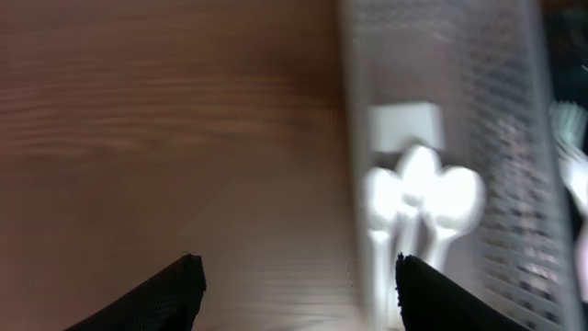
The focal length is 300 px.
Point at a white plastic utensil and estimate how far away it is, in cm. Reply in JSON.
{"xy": [456, 197], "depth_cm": 27.6}
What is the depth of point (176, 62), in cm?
31.1
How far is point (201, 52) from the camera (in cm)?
31.1
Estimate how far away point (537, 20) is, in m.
0.211
